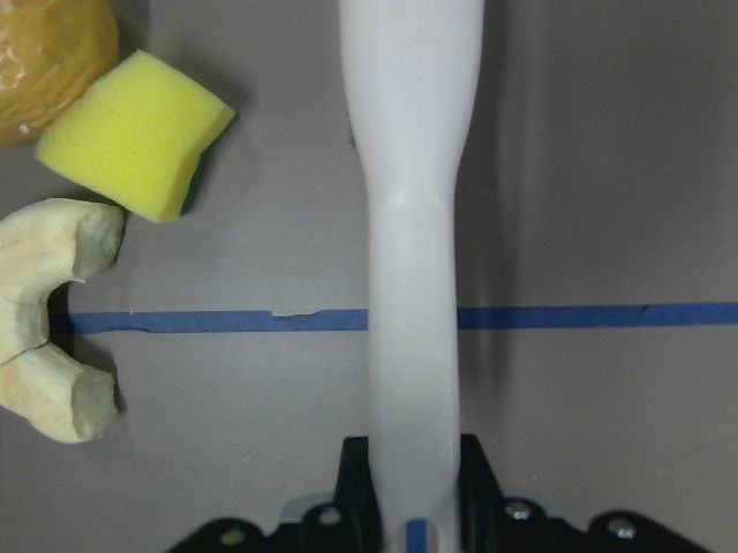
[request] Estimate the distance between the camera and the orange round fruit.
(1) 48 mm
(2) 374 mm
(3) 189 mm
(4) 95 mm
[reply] 3
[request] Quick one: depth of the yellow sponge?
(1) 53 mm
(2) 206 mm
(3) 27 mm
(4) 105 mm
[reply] 2
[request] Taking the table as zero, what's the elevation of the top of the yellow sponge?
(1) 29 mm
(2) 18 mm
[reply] 1
